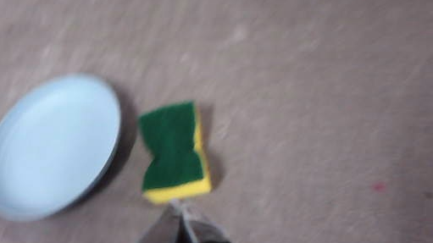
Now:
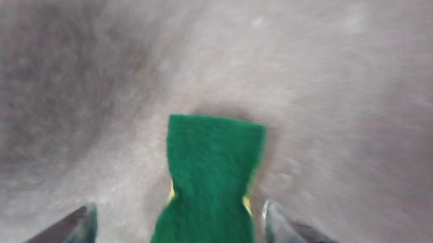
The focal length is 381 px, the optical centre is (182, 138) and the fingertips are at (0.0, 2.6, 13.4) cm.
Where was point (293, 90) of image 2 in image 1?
[214, 83]
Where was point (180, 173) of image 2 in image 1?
[151, 143]
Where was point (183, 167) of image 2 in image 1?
[151, 139]
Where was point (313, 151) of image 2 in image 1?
[233, 110]
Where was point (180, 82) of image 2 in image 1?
[146, 106]
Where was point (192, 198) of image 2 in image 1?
[159, 152]
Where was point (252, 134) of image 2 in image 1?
[186, 108]
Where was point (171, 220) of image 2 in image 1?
[150, 169]
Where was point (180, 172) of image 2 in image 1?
[151, 142]
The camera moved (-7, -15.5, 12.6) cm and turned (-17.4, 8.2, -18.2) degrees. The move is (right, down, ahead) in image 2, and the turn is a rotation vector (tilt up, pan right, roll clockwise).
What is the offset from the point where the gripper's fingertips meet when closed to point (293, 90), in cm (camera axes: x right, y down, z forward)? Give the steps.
In image 1: (214, 83)
Lens distortion: small
With the camera's turn undone = (214, 83) rotated by (17.4, -8.2, 18.2) degrees = (197, -37)
Parallax in y = -37 - 90 = -127 px
Pixels from centre = -37 - 138 = -175 px
Depth = (focal length * move down - pixels from centre * move ahead) / parallax = (381 * (-15.5) - (-175) * 12.6) / (-127) = (-5905.5 - (-2205)) / (-127) = -3700.5 / (-127) = 29.1 cm
Right of the camera = (x - centre x) * depth / focal length = (293 - 182) * 29.1 / 381 = 8.5 cm
Down from the camera = (y - centre y) * depth / focal length = (90 - 138) * 29.1 / 381 = -3.7 cm
Offset = (right, down, depth) - fingertips = (8.5, -3.7, 29.1) - (0.0, 2.6, 13.4) = (8.5, -6.3, 15.7) cm
Would the fingertips close on that exact spot? no
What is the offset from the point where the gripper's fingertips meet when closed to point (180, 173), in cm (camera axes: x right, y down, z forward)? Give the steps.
In image 1: (151, 143)
Lens distortion: small
With the camera's turn undone = (151, 143) rotated by (17.4, -8.2, 18.2) degrees = (112, 5)
Parallax in y = 5 - 173 = -168 px
Pixels from centre = 5 - 138 = -133 px
Depth = (focal length * move down - pixels from centre * move ahead) / parallax = (381 * (-15.5) - (-133) * 12.6) / (-168) = (-5905.5 - (-1675.8)) / (-168) = -4229.7 / (-168) = 25.2 cm
Right of the camera = (x - centre x) * depth / focal length = (180 - 182) * 25.2 / 381 = -0.1 cm
Down from the camera = (y - centre y) * depth / focal length = (173 - 138) * 25.2 / 381 = 2.3 cm
Offset = (right, down, depth) - fingertips = (-0.1, 2.3, 25.2) - (0.0, 2.6, 13.4) = (-0.1, -0.3, 11.8) cm
Would the fingertips close on that exact spot? no
